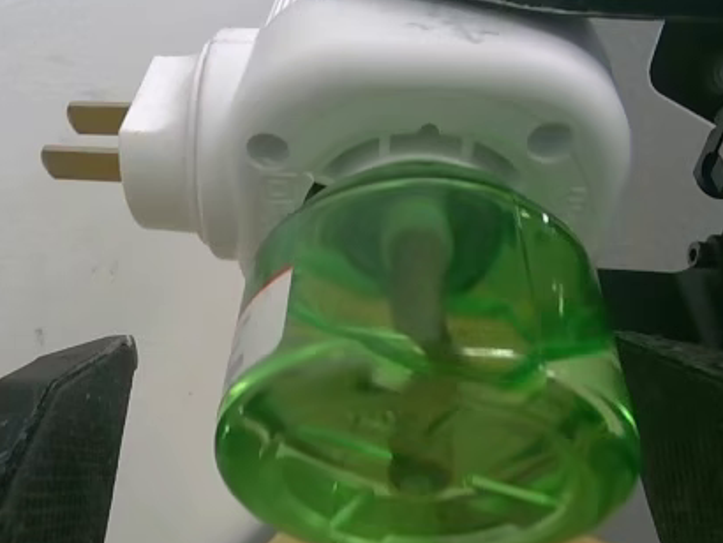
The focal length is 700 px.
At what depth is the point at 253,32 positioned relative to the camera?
0.327 ft

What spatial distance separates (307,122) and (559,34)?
31 mm

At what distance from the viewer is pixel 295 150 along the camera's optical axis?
3.39 inches

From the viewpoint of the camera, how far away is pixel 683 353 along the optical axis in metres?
0.085

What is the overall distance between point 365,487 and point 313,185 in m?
0.038

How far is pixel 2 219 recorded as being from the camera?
198 mm

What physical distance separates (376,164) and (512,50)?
0.79 inches

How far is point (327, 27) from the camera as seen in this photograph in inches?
3.23

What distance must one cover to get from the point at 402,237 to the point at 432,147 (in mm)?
14

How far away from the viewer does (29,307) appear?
0.214 meters

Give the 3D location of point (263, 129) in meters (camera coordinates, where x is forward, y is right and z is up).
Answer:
(0.085, -0.012, 0.017)

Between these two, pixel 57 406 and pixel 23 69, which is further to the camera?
pixel 23 69

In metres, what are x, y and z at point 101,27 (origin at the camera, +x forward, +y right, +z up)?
(0.211, -0.080, 0.075)

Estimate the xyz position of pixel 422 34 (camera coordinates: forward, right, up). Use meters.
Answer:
(0.081, 0.007, 0.027)

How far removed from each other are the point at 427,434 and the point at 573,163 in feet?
0.124

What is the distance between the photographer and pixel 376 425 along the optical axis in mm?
78

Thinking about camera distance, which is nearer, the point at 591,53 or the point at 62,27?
the point at 591,53

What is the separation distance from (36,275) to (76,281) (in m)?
0.015

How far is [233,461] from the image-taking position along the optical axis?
79 millimetres

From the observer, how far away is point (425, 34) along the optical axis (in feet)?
0.265
